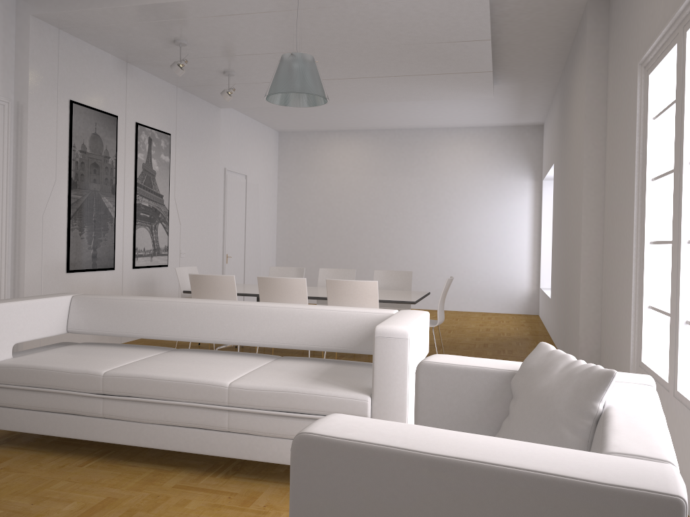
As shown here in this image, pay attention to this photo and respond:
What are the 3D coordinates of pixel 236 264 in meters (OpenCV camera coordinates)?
(-1.89, 0.33, 10.43)

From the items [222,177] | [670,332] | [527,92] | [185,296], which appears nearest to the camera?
[670,332]

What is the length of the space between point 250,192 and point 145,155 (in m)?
3.65

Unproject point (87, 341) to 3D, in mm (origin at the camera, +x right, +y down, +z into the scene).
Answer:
(-2794, 1038, 6476)

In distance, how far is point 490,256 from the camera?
1123cm

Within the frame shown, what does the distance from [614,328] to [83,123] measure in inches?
217

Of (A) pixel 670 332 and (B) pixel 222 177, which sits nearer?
(A) pixel 670 332

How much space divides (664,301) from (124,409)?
3134mm

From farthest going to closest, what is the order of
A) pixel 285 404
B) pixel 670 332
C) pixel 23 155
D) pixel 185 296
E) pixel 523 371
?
pixel 185 296 → pixel 23 155 → pixel 670 332 → pixel 285 404 → pixel 523 371

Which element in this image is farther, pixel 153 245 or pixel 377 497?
pixel 153 245

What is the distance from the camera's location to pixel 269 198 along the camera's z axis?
11.9m

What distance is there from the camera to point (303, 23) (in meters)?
5.65

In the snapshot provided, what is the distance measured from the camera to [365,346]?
11.6 ft

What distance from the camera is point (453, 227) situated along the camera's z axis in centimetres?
1140

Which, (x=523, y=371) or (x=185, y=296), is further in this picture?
(x=185, y=296)

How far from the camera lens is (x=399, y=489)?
1.22m

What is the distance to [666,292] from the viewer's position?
137 inches

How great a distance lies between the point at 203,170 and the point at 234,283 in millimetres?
3789

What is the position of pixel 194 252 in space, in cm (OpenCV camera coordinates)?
(-219, 10, 870)

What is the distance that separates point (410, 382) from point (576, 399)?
131cm

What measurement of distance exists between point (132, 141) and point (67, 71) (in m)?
1.24

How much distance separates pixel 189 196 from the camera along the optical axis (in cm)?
851

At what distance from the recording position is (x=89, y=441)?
12.0ft
